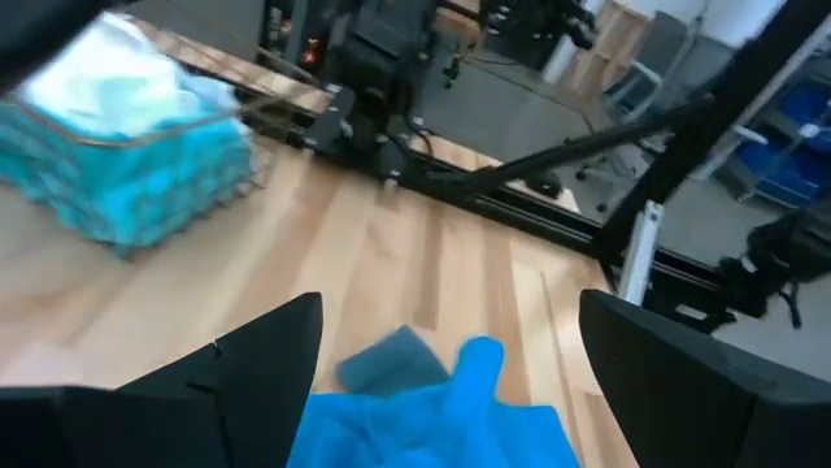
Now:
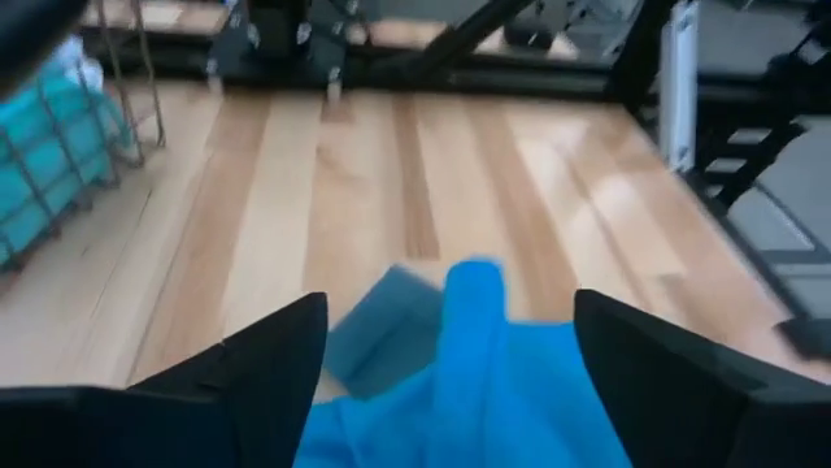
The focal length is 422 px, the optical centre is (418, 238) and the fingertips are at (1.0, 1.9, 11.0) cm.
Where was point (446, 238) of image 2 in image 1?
[443, 318]
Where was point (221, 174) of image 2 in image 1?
[297, 221]
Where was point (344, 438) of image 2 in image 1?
[362, 420]
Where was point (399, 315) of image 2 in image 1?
[402, 358]
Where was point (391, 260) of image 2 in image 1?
[402, 321]
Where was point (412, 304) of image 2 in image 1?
[412, 354]
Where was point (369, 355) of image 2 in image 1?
[375, 380]
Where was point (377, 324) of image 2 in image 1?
[385, 360]
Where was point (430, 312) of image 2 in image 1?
[424, 363]
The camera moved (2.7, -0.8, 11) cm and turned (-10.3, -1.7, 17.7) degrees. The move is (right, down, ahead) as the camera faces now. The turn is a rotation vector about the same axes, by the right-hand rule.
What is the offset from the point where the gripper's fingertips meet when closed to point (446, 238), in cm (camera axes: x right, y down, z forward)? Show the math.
In image 1: (443, 318)
Lens distortion: small
Without the rotation = (443, 318) rotated by (10.3, 1.7, -17.7) degrees = (466, 229)
Parallax in x = 466 - 446 = 20 px
Pixels from centre = 466 - 418 = 48 px
Depth = (focal length · move right - pixels from centre · move ahead) / parallax = (422 · 2.7 - 48 · 11) / 20 = (1139.4 - 528) / 20 = 611.4 / 20 = 30.6 cm
Right of the camera = (x - centre x) · depth / focal length = (446 - 418) · 30.6 / 422 = 2.0 cm
Down from the camera = (y - centre y) · depth / focal length = (238 - 238) · 30.6 / 422 = 0.0 cm
Offset = (right, down, depth) - fingertips = (2.0, 0.0, 30.6) - (1.0, 1.9, 11.0) = (1.0, -1.9, 19.6) cm
Would the fingertips close on that exact spot? no
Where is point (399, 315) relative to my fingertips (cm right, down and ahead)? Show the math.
In image 1: (402, 358)
Lens distortion: small
Without the rotation = (402, 358) rotated by (10.3, 1.7, -17.7) degrees = (439, 278)
Parallax in x = 439 - 399 = 40 px
Pixels from centre = 439 - 418 = 21 px
Depth = (focal length · move right - pixels from centre · move ahead) / parallax = (422 · 2.7 - 21 · 11) / 40 = (1139.4 - 231) / 40 = 908.4 / 40 = 22.7 cm
Right of the camera = (x - centre x) · depth / focal length = (399 - 418) · 22.7 / 422 = -1.0 cm
Down from the camera = (y - centre y) · depth / focal length = (315 - 238) · 22.7 / 422 = 4.1 cm
Offset = (right, down, depth) - fingertips = (-1.0, 4.1, 22.7) - (1.0, 1.9, 11.0) = (-2.0, 2.2, 11.7) cm
Would the fingertips close on that exact spot? no
